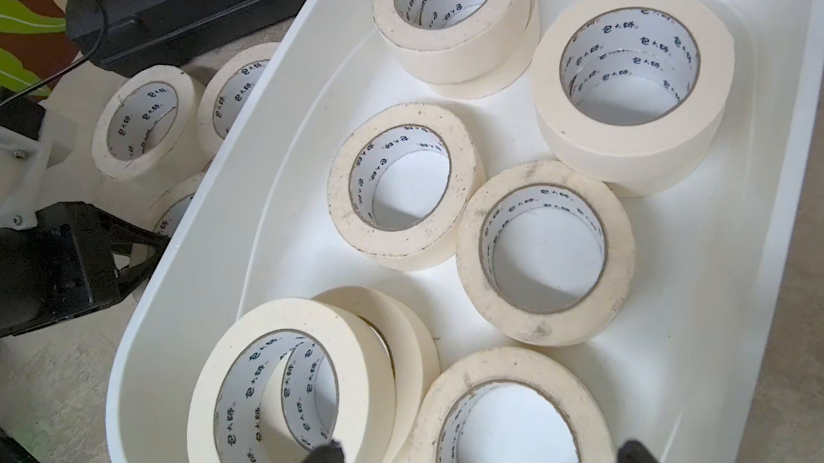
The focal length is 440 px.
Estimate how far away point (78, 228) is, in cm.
28.2
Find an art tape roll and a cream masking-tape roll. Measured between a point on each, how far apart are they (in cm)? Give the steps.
Art tape roll: at (640, 43), depth ≈ 30.4 cm
Cream masking-tape roll: at (295, 331), depth ≈ 26.3 cm
Difference in the image plane ≈ 28.2 cm
Depth difference = 30.4 − 26.3 = 4.1 cm
Total distance = √(difference in the image plane² + depth difference²) = √(28.2² + 4.1²) = 28.5 cm
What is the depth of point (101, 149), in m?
0.416
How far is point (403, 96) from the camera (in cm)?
39.0
